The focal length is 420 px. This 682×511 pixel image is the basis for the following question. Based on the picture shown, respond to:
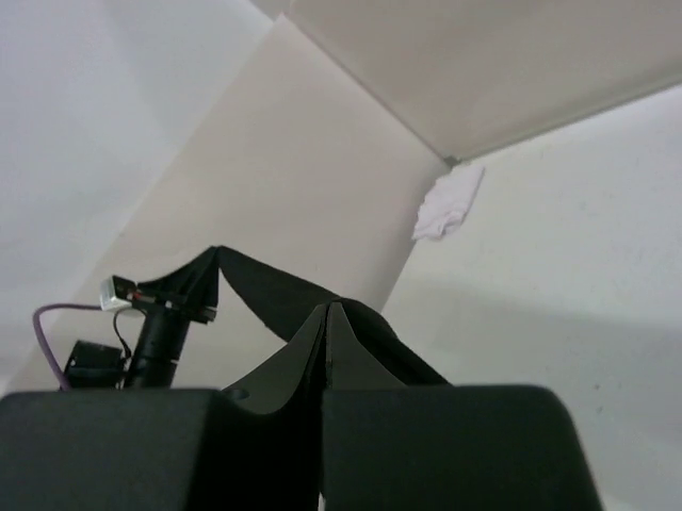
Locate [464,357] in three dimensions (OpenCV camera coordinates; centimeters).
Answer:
(19.5, 15.7, 67.1)

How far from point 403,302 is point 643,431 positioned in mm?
528

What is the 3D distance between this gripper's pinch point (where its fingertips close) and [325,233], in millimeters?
848

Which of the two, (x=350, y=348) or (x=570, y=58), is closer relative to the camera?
(x=350, y=348)

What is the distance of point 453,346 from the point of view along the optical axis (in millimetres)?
706

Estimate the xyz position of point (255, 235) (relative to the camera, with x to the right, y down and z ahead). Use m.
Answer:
(-0.191, -0.051, 0.914)

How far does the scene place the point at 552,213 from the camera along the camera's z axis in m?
0.690

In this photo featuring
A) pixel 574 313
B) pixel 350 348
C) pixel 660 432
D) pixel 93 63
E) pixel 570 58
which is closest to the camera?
pixel 350 348

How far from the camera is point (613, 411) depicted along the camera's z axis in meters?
0.448

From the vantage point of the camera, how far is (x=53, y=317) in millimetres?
742

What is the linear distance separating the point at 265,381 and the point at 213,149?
87.5 cm

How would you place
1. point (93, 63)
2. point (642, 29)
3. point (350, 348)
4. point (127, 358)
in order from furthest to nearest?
point (93, 63)
point (642, 29)
point (127, 358)
point (350, 348)

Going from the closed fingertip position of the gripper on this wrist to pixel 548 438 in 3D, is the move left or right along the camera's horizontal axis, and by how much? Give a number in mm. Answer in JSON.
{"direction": "right", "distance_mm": 20}

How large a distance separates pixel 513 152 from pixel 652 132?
0.290 metres

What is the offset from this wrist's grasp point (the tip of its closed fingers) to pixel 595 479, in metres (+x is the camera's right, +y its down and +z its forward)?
(0.265, 0.208, 0.277)

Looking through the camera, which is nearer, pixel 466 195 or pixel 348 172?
pixel 466 195

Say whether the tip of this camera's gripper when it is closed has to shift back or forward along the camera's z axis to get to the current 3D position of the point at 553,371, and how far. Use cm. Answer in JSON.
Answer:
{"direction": "forward", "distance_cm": 38.2}

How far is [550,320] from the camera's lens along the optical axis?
57.7 centimetres

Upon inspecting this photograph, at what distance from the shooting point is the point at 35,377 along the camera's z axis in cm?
73.0

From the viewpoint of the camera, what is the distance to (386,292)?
105.5cm

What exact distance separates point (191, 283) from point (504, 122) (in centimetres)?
75.1

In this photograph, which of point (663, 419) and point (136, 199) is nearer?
point (663, 419)

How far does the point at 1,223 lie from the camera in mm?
715

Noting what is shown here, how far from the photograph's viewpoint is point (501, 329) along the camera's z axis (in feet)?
2.105

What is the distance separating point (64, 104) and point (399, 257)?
78.3 cm

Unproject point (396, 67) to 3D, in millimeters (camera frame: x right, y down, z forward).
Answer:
(120, -427, 928)

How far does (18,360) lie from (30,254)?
0.605 ft
